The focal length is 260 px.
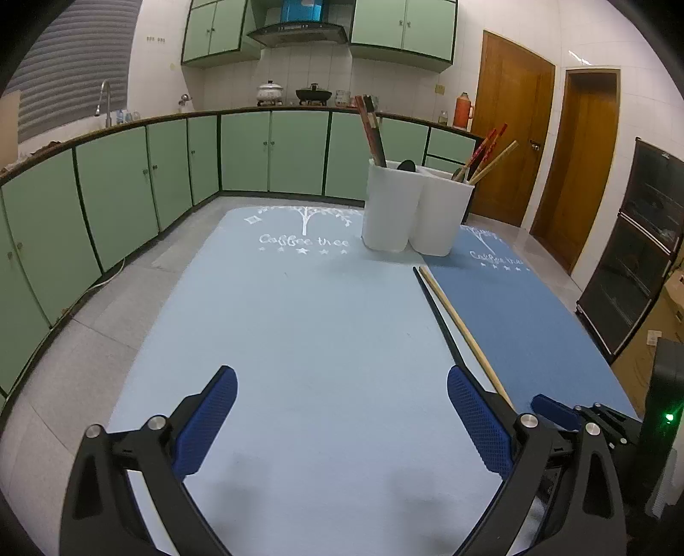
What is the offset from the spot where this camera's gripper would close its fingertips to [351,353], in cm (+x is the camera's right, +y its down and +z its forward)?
(0.9, 1.9, 9.3)

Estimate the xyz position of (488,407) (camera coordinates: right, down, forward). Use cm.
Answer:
(5.0, 4.0, 7.3)

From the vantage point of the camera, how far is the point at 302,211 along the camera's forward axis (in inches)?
18.04

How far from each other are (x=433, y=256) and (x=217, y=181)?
2182 millimetres

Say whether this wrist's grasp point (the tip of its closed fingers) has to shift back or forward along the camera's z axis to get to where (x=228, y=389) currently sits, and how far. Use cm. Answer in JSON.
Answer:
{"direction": "back", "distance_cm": 3.5}

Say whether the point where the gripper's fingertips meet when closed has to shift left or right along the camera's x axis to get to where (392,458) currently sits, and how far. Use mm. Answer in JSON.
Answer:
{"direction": "right", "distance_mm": 34}

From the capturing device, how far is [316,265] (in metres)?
0.327

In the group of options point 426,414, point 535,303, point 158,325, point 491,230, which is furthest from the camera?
point 491,230

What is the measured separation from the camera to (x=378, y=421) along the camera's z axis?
17.2 cm

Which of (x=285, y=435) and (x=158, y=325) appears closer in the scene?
(x=285, y=435)

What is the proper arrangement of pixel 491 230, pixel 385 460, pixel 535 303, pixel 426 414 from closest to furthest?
pixel 385 460, pixel 426 414, pixel 535 303, pixel 491 230

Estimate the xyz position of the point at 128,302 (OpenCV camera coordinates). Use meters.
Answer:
(-0.987, 0.054, 0.910)

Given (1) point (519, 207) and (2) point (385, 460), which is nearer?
(2) point (385, 460)

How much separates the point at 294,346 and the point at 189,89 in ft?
9.348

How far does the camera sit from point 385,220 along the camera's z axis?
0.348m

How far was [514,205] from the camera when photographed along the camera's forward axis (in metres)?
2.292

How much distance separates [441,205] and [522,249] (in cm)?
209.2

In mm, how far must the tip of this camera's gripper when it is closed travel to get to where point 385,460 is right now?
86

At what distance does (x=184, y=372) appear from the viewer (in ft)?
0.595

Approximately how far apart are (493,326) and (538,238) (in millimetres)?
2803

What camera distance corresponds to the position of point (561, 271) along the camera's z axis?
5.515ft

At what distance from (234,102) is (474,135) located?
2235 mm

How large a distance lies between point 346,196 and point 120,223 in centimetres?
162.9

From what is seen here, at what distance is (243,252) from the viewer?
334 millimetres

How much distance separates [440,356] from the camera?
22.7 centimetres

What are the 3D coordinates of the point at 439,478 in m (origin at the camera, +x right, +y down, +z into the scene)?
(0.067, 0.128, 0.136)

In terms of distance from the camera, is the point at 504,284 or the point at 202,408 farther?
the point at 504,284
